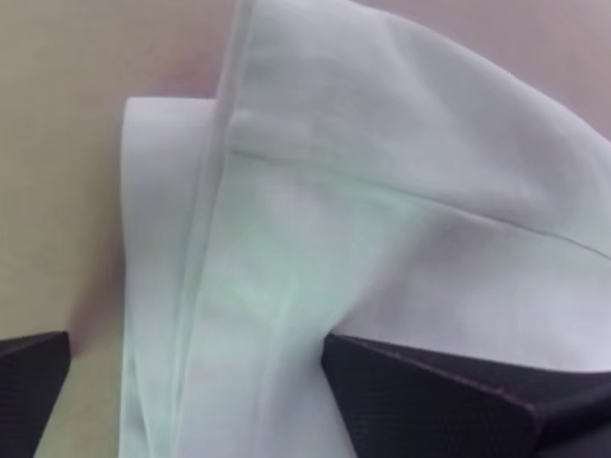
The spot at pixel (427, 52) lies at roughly 0.124 metres from the camera.
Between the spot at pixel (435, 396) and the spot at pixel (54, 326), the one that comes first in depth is the spot at pixel (435, 396).
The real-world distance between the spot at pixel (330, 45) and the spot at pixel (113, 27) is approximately 0.064 metres.
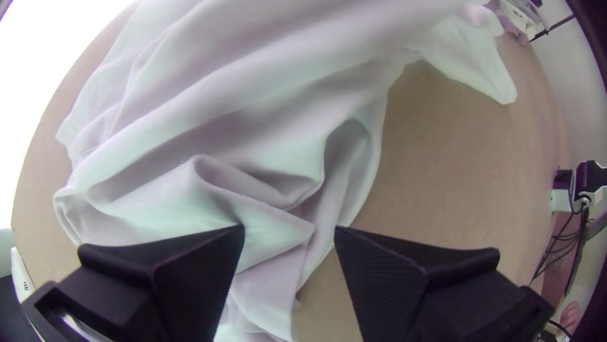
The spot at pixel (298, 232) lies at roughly 0.119 metres from the camera.
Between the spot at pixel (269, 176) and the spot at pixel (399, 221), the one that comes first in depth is the spot at pixel (269, 176).
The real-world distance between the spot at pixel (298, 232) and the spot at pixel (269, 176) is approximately 0.035 metres.
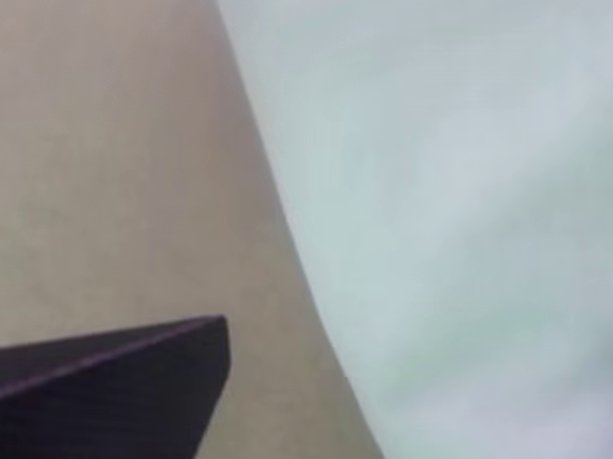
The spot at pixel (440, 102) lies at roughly 0.100 metres from the camera.
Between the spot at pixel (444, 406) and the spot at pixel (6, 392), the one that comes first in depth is the spot at pixel (6, 392).
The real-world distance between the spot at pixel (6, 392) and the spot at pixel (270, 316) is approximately 0.082 metres.
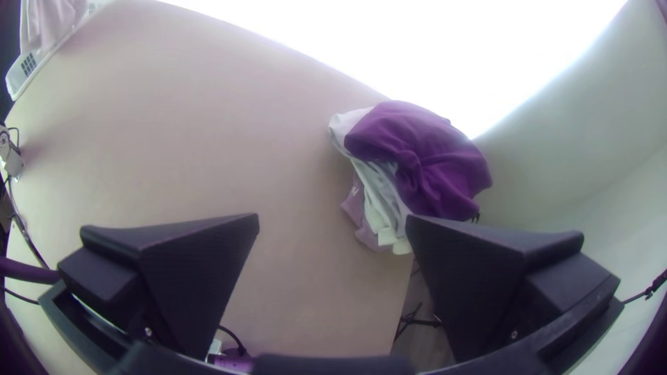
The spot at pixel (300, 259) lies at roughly 0.363 metres from the camera.
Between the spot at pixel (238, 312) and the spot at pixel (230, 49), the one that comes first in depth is the spot at pixel (238, 312).
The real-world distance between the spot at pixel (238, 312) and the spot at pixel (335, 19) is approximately 0.819 metres.
